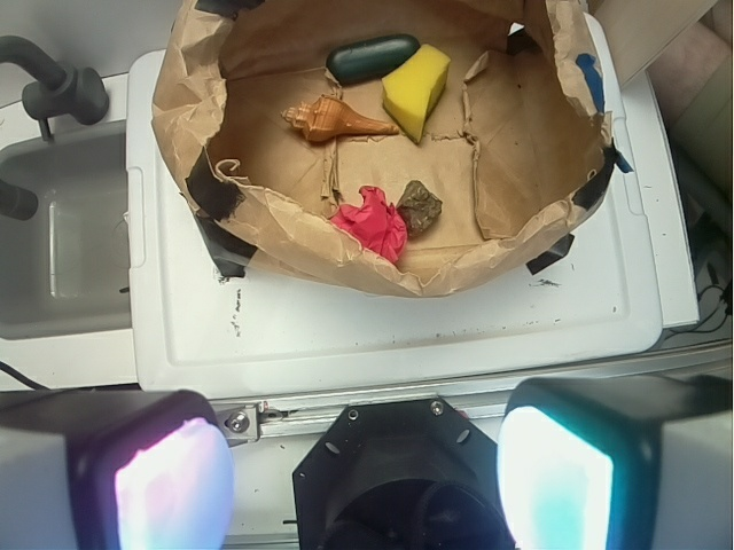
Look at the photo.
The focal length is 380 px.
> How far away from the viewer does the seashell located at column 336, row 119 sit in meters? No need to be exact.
It's roughly 0.27 m from the lens.
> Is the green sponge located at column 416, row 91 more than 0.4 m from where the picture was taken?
No
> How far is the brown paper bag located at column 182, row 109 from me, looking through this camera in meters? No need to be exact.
Roughly 0.20 m from the viewpoint.
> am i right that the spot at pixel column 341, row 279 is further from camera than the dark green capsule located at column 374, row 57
No
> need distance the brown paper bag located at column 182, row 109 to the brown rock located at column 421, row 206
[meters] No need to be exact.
Estimated: 0.16 m.
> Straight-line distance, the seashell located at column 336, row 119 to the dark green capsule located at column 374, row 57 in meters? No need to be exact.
Somewhere around 0.06 m.
